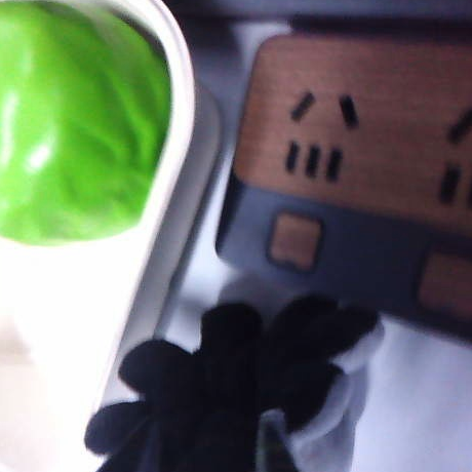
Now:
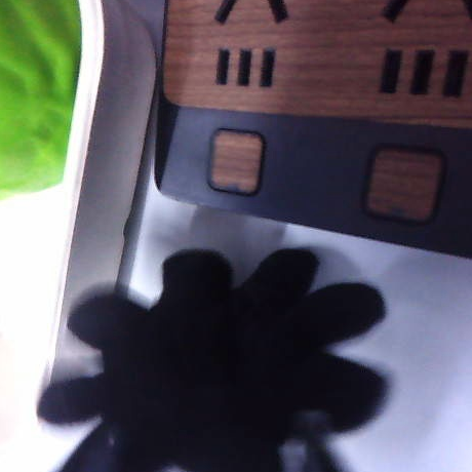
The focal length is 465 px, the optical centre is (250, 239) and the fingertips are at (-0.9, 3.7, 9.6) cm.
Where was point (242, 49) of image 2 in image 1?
[312, 147]
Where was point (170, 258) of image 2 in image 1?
[211, 310]
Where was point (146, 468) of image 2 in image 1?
out of view
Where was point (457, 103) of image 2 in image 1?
out of view
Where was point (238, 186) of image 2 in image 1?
[294, 263]
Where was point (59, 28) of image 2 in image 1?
[148, 110]
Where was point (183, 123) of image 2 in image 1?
[248, 200]
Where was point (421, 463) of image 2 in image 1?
out of view
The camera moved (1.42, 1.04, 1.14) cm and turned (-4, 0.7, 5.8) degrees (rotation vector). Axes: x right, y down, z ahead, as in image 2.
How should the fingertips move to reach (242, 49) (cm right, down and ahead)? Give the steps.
In image 1: (312, 147)
Lens distortion: small
With the camera's turn undone = (312, 147) rotated by (4, -0.7, -5.8) degrees = (296, 107)
Disparity in y = 107 − 49 = 58 px
Pixels from centre = 107 − 239 = -132 px
Depth = (focal length × move down − pixels from centre × move ahead) / disparity = (465 × 1.04 − (-132) × 1.14) / 58 = (483.6 − (-150.48)) / 58 = 634.08 / 58 = 10.9 cm
Right of the camera = (x − centre x) × depth / focal length = (242 − 250) × 10.9 / 465 = -0.2 cm
Down from the camera = (y − centre y) × depth / focal length = (49 − 239) × 10.9 / 465 = -4.5 cm
Offset = (right, down, depth) − fingertips = (-0.2, -4.5, 10.9) − (-0.9, 3.7, 9.6) = (0.7, -8.2, 1.3) cm
Would closing now pinch that exact spot? no
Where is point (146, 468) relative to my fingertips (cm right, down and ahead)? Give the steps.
In image 1: out of view, so can't triangulate
Estimated depth ≈ 11.0 cm
Right of the camera = (x − centre x) × depth / focal length = (146 − 250) × 11.0 / 465 = -2.5 cm
Down from the camera = (y − centre y) × depth / focal length = (468 − 239) × 11.0 / 465 = 5.4 cm
Offset = (right, down, depth) − fingertips = (-2.5, 5.4, 11.0) − (-0.9, 3.7, 9.6) = (-1.6, 1.7, 1.4) cm
Would closing now pinch that exact spot? no
